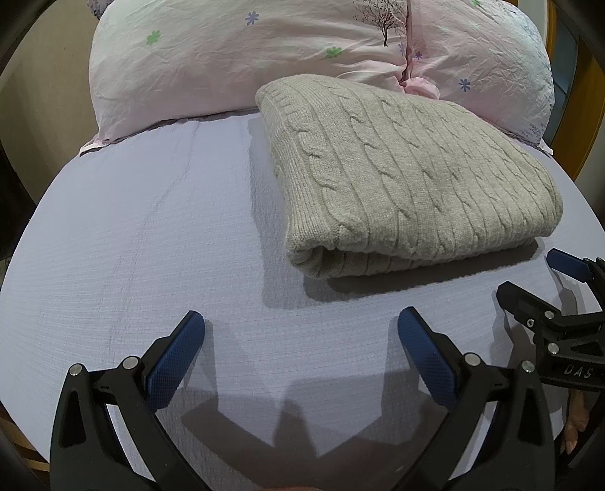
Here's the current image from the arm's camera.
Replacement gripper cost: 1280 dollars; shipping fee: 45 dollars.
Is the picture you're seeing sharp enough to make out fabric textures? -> Yes, the image is fairly sharp, and the knitted pattern is easy to see.
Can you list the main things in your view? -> I can see a folded cable-knit item, patterned pillows, a pale lavender sheet, and black gripper parts with blue pads.
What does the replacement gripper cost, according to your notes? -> 1280 dollars
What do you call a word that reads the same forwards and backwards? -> It is called a palindrome.
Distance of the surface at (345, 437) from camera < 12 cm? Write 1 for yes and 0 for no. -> 1
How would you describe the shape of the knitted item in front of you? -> It is folded into a soft, roughly rectangular bundle with rounded edges.
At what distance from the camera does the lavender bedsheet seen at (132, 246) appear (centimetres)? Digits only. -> 13.4
